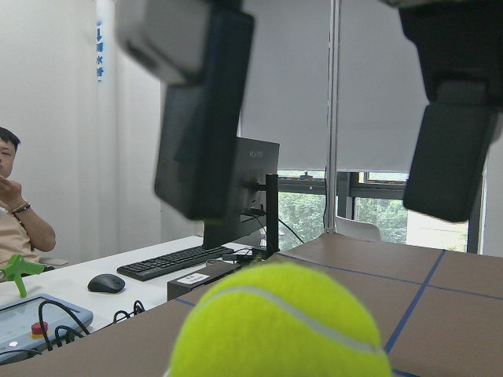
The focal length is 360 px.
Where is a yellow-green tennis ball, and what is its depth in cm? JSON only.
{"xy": [273, 320], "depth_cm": 13.1}
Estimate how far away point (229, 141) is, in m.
0.152
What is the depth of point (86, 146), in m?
2.559
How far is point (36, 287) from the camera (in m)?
1.041
